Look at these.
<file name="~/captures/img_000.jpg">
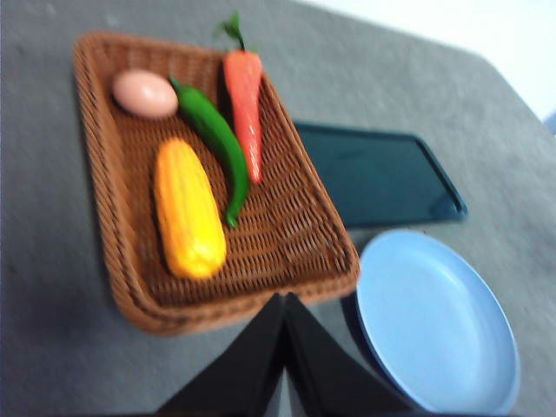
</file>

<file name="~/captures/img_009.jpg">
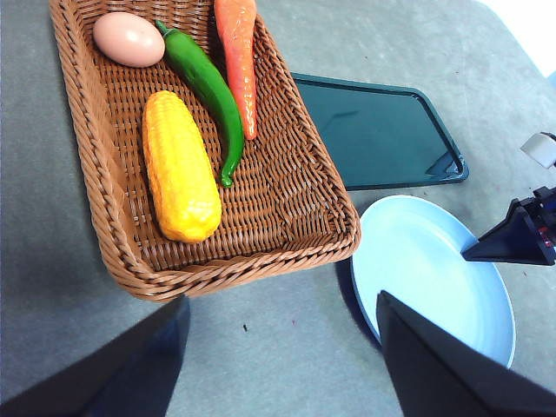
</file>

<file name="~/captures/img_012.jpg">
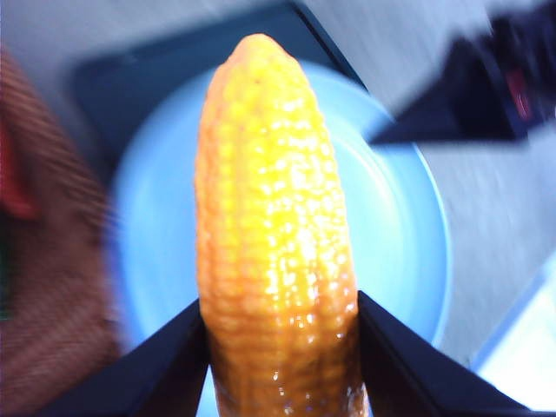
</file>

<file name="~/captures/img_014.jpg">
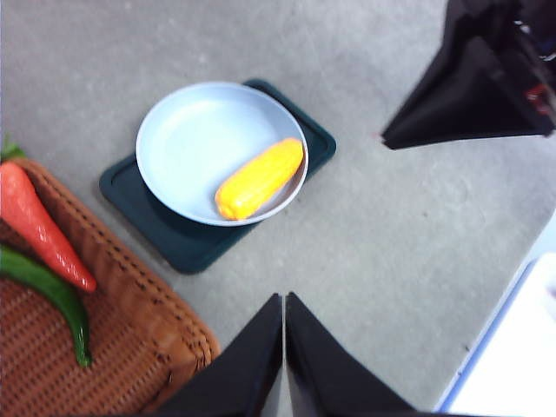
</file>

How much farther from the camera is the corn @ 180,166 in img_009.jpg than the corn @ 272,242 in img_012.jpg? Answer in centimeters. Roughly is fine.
20
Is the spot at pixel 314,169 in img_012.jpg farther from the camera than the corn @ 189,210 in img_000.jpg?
nope
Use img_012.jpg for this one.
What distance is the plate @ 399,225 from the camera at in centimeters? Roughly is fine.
34
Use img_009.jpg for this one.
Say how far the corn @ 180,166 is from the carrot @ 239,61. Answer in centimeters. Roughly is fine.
16
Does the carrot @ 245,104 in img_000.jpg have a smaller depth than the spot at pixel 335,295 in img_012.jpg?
nope
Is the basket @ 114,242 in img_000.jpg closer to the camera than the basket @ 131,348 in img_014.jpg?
yep
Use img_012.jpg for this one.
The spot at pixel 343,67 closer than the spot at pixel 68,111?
nope
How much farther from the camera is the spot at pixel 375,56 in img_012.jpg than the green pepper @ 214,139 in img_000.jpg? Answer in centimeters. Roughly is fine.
8
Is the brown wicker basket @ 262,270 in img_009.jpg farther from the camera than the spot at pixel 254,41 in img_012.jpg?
yep
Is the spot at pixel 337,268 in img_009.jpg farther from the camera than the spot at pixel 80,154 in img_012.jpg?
yep
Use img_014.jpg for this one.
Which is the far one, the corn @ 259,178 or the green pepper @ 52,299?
corn
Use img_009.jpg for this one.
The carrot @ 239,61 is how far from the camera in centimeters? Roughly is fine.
39
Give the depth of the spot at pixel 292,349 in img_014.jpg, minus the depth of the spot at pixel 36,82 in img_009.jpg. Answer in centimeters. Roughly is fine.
-25
